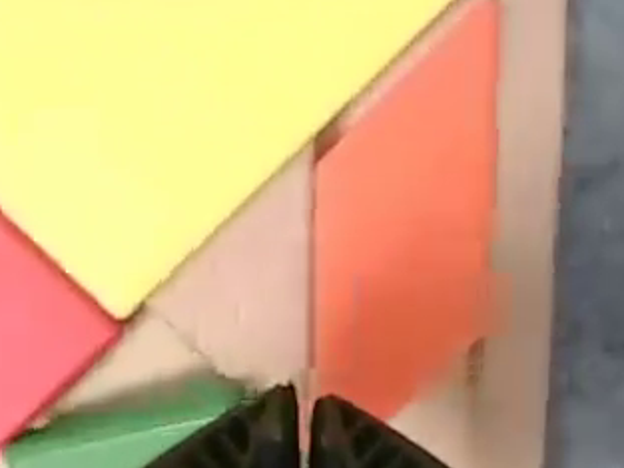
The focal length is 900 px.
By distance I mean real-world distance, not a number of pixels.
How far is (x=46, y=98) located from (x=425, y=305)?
63mm

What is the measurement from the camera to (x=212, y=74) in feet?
0.432

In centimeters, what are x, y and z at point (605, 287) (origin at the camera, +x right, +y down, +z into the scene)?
(4.6, 0.8, 14.1)

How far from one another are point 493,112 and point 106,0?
0.058 m

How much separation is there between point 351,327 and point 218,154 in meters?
0.032

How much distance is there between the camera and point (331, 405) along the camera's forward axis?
0.122 meters

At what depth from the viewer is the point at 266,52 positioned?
13.1 centimetres

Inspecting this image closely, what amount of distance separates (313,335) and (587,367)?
0.148 feet

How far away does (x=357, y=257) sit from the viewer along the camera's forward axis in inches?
5.24

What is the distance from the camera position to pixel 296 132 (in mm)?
131

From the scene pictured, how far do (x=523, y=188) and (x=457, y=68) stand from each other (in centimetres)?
2.0

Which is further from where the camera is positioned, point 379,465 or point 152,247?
point 152,247

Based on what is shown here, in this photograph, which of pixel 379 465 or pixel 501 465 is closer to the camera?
pixel 379 465

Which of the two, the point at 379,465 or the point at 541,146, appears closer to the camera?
the point at 379,465

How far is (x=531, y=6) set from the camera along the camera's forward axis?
131mm

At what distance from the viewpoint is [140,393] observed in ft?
0.468

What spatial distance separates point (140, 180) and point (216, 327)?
0.96 inches

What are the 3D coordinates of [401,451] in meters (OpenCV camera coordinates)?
(0.011, 0.027, 0.111)

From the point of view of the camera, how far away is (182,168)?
13.3cm

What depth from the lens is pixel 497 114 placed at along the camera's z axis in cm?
13.1

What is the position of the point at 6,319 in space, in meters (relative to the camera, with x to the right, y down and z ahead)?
(-0.045, 0.013, 0.136)
